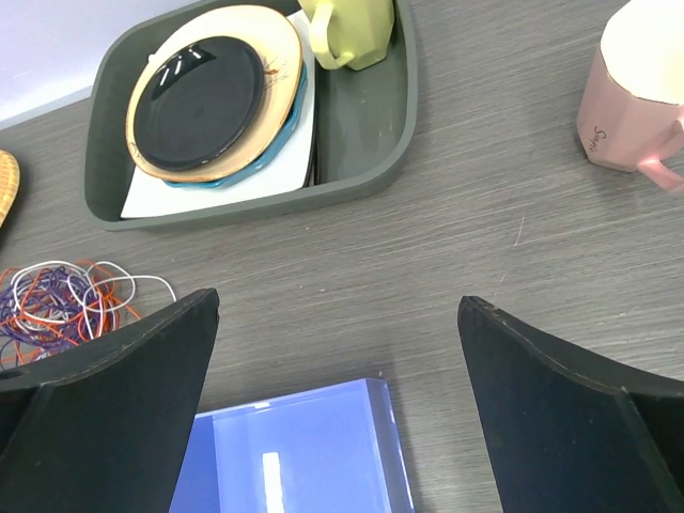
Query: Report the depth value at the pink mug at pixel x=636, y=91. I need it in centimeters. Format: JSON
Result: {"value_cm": 24.2}
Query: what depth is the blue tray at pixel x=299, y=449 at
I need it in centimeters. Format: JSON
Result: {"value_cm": 34.6}
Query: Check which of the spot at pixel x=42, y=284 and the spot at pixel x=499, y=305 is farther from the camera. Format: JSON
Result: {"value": "spot at pixel x=42, y=284"}
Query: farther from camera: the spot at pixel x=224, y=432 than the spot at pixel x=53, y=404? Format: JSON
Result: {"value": true}
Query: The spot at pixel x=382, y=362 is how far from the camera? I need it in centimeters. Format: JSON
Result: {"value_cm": 35.1}
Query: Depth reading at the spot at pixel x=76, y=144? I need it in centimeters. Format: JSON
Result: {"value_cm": 54.0}
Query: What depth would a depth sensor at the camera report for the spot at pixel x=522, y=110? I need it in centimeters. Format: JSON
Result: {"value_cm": 37.7}
